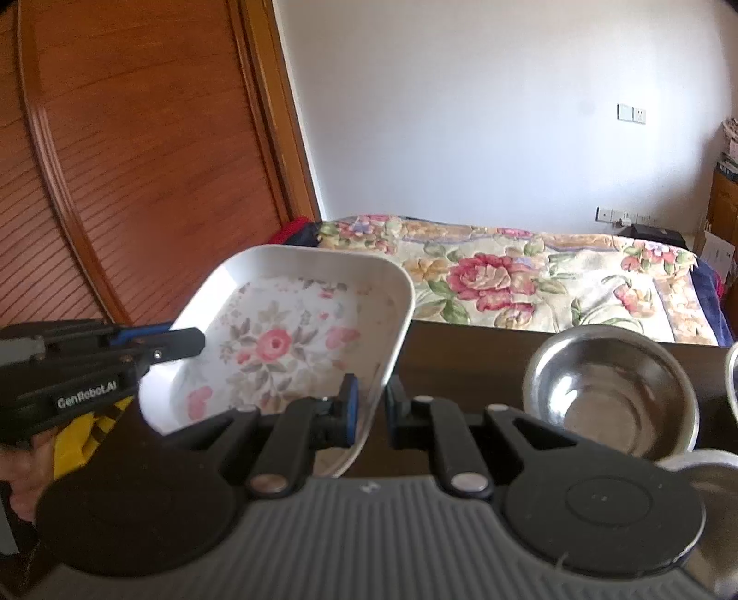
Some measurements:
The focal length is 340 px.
Q1. Give me the range from the camera to point (155, 285). In cm, please.
A1. 72.6

Q2. Looking at this photo, what's the depth of the dark table at (461, 360) (cm)?
A2. 27.4

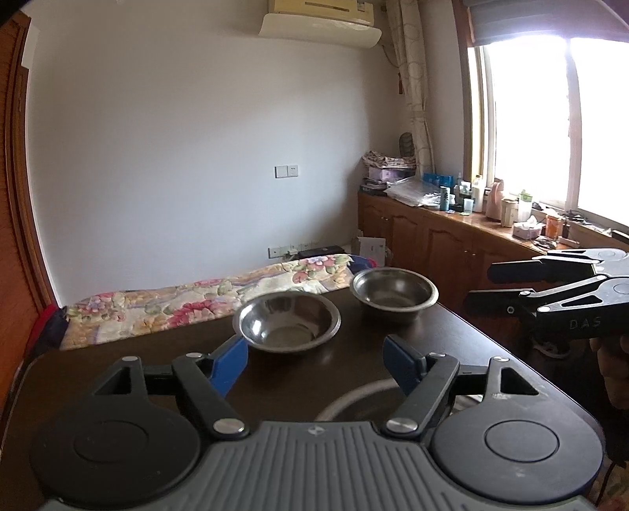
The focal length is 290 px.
Q3. Give me the range from the camera to the dark wooden table at (129, 349). In cm, please.
A3. 33.7

Q4. Looking at this photo, what's the depth of the floral cover at (205, 299) (cm)?
A4. 116.0

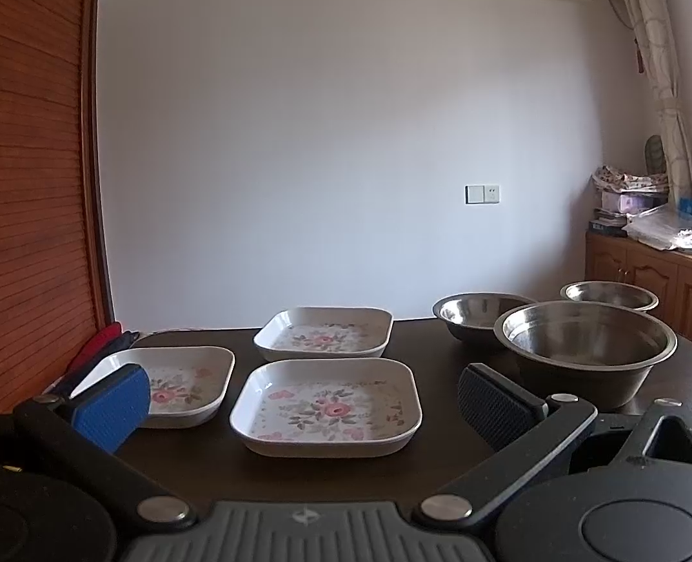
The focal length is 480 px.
Q5. Give me the range from the camera to point (454, 8). In cm, please.
A5. 202.2

Q6. Looking at this photo, what's the depth of point (240, 302) (cm)?
A6. 230.4

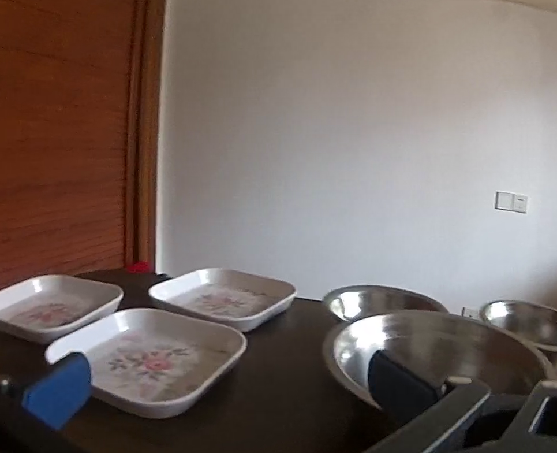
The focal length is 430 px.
Q7. Give me the range from the camera to point (402, 22). In cm, please.
A7. 193.9

Q8. Looking at this photo, what's the depth of point (43, 342) (cm)?
A8. 35.9

